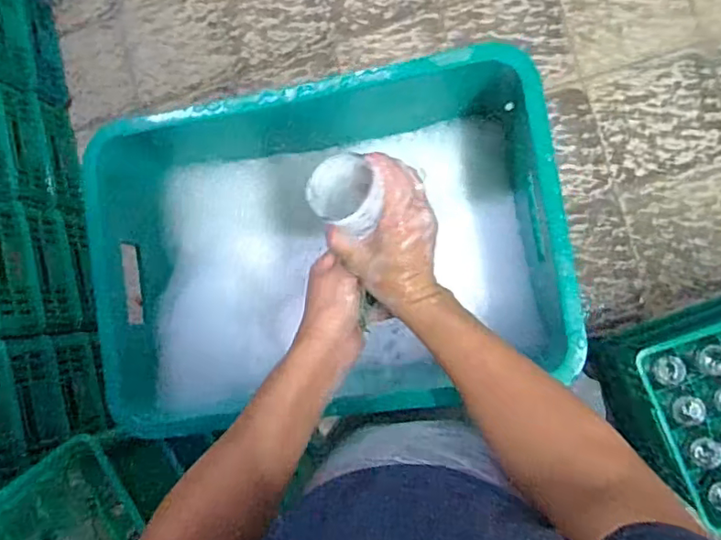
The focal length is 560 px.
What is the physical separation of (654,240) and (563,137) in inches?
13.48

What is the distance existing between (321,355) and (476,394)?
5.77 inches

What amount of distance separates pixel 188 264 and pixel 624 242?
3.644ft

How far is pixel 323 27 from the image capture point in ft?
5.138

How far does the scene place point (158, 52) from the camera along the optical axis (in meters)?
1.637

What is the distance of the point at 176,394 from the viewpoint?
69.0 centimetres

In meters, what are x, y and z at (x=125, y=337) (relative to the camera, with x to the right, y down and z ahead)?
(-0.287, 0.082, 0.681)

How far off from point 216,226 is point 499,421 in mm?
507

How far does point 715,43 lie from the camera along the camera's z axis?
1.401 meters

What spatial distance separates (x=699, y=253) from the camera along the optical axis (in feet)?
4.548

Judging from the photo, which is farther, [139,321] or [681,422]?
[681,422]

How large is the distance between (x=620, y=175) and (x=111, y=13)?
1525 millimetres

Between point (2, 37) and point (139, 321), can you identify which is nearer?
point (139, 321)

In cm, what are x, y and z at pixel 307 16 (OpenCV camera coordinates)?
(-15.0, -71.4, 158.4)

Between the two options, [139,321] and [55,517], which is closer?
[139,321]

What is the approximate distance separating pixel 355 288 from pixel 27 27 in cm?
158.0

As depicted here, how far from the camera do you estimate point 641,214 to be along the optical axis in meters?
1.423

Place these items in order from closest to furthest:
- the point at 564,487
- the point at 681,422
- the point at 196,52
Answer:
the point at 564,487 < the point at 681,422 < the point at 196,52

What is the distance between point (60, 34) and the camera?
5.553 ft

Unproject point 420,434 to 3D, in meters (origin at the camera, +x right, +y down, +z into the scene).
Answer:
(0.055, 0.152, 0.520)

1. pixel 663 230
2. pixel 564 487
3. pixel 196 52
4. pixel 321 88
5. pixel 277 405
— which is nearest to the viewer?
pixel 564 487

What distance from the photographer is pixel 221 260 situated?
788 mm

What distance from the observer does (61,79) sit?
1.650 metres
